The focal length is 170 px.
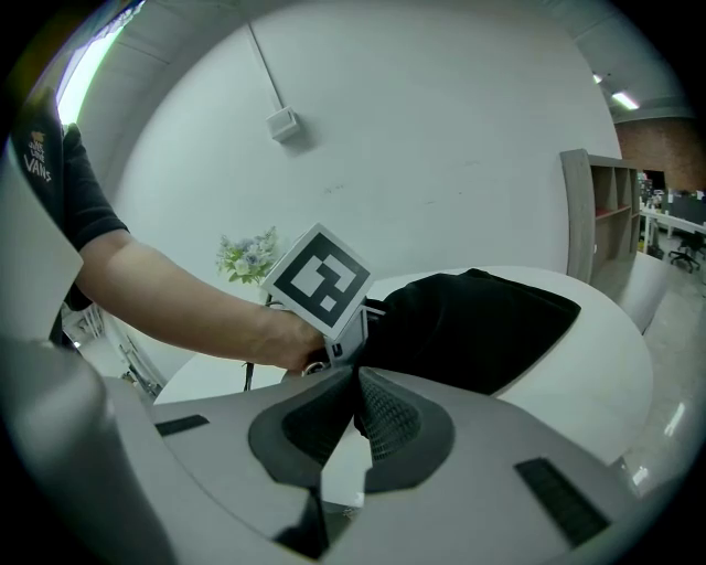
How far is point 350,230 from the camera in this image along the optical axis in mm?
523

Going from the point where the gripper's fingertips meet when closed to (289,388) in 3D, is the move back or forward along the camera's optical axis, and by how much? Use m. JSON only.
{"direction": "back", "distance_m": 0.031}

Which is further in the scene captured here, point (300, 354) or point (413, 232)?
point (413, 232)

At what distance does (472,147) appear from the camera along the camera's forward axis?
38.0cm

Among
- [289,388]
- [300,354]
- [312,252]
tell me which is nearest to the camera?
[289,388]

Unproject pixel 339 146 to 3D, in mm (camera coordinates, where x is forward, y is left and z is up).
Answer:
(427, 53, 421)

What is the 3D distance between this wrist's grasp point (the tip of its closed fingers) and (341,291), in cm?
4.8

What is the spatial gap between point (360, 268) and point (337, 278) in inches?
0.78

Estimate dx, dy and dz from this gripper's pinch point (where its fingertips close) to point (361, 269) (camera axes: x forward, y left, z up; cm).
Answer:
(1.8, -1.1, 6.3)

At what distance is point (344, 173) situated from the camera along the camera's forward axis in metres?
0.459

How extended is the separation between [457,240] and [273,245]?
2.063 ft

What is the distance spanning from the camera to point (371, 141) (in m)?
0.415

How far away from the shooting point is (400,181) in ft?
1.487

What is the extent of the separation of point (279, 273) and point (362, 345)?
0.081 m

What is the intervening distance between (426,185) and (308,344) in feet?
1.760

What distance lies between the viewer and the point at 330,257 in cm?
11.8

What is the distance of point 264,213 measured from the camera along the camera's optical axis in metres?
0.525

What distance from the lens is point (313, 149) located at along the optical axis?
1.428 ft

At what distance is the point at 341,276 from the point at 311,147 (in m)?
0.544

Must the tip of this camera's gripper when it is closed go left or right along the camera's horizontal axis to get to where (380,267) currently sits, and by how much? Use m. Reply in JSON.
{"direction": "right", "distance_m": 0.087}

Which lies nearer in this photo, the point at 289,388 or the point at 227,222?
the point at 289,388

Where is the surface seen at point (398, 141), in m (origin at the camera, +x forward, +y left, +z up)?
(0.407, -0.128, 0.427)

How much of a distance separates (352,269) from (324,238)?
1.20 inches

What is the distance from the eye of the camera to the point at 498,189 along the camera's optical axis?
417mm

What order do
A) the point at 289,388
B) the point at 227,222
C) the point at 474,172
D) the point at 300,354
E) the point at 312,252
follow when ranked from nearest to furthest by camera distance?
the point at 289,388, the point at 312,252, the point at 300,354, the point at 474,172, the point at 227,222

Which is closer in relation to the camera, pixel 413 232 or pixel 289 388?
pixel 289 388

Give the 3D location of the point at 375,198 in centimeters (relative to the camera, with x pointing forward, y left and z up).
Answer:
(48.0, -5.9, 26.2)
